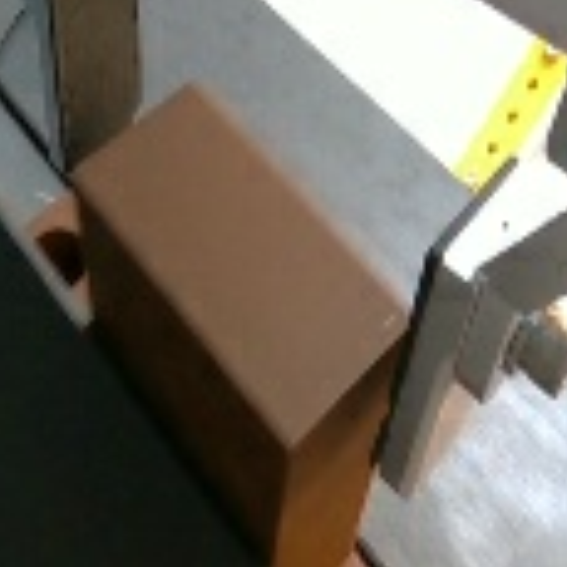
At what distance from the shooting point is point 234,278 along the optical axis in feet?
0.443

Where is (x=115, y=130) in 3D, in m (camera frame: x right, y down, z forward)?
(-0.035, -0.024, 0.164)

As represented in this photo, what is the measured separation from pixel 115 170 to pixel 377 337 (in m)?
0.053

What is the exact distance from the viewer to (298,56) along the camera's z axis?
1.813ft

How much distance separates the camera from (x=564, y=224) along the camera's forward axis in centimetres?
9.8

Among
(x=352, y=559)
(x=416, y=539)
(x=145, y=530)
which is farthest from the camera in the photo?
(x=416, y=539)

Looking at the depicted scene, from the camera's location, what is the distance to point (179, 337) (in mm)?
135

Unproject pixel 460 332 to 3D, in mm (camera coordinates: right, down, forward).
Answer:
(24, 5, 107)

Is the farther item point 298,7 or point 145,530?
point 298,7

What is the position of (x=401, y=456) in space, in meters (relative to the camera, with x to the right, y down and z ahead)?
(0.018, 0.020, 0.123)

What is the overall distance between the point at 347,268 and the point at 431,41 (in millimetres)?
504

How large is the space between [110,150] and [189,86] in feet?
0.066

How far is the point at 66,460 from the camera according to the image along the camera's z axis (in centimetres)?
16.1

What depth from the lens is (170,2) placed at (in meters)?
0.570

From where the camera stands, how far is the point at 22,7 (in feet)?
1.767

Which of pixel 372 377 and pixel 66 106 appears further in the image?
pixel 66 106

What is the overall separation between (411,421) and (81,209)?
0.068m

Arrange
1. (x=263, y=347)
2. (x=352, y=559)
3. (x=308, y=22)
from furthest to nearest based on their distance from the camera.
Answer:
(x=308, y=22) → (x=352, y=559) → (x=263, y=347)

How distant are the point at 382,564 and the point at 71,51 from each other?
0.269 meters

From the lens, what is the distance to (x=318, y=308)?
133mm

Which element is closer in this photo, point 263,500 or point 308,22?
point 263,500

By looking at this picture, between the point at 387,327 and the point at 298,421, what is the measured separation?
0.83 inches

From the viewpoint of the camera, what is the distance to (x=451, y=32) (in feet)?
2.000
